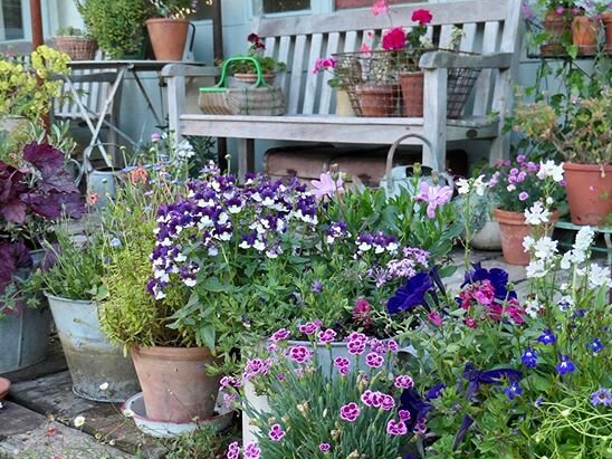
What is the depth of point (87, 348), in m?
2.078
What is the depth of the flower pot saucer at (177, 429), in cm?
181.1
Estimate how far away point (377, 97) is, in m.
3.752
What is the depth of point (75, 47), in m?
5.648
